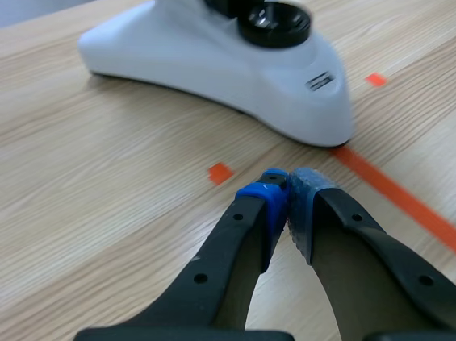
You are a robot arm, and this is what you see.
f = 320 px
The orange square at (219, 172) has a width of 2 centimeters.
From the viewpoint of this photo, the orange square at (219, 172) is 28 centimeters away.
